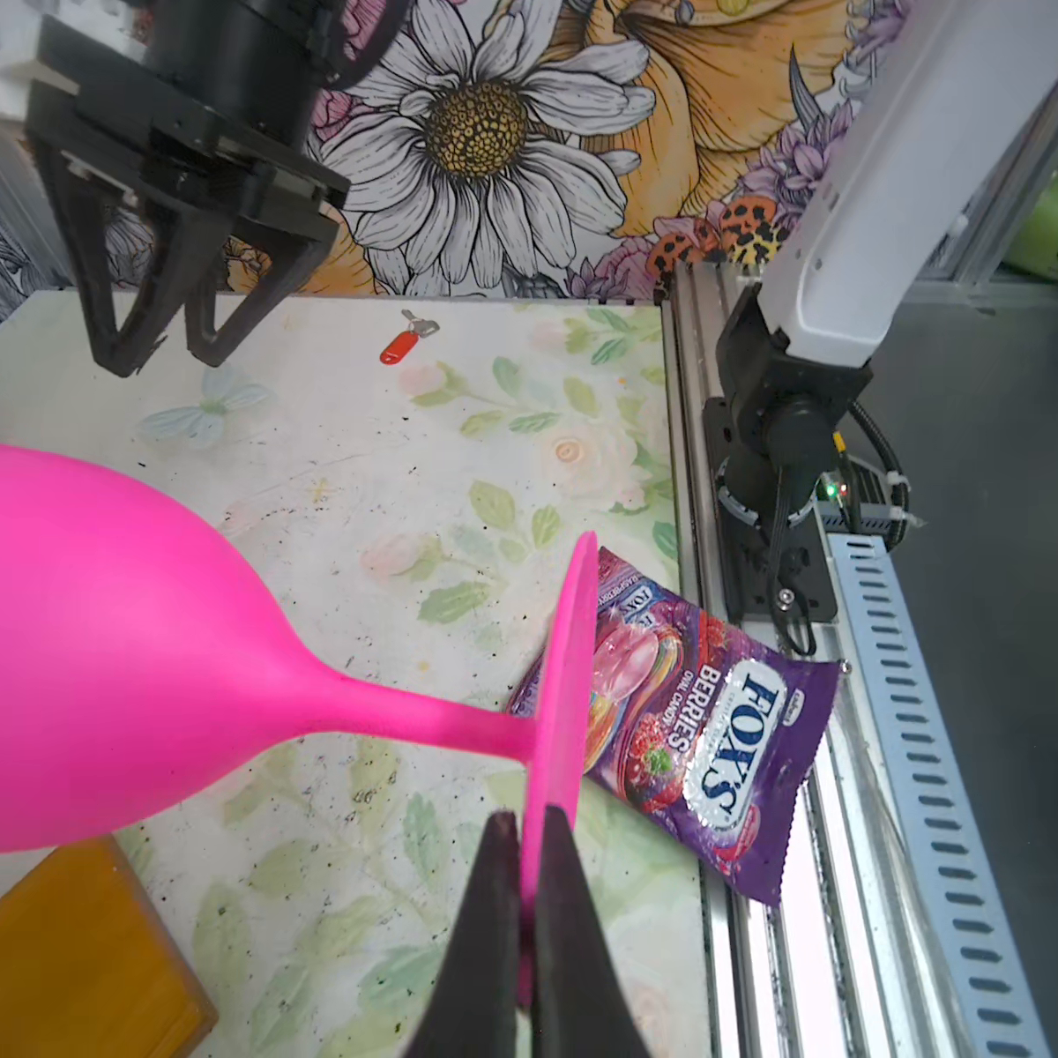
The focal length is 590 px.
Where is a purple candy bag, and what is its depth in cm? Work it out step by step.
Pixel: (710, 714)
Edge pixels: (645, 813), (738, 630)
Span in the image = √((738 − 645)² + (813 − 630)²) = 205 px
Physical span ≈ 11.8 cm
Depth = focal length × physical span / span in the image = 590 × 11.8 / 205 = 34.0 cm
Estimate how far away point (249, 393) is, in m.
0.56
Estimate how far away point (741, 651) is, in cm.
36.3
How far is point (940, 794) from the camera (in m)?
0.33
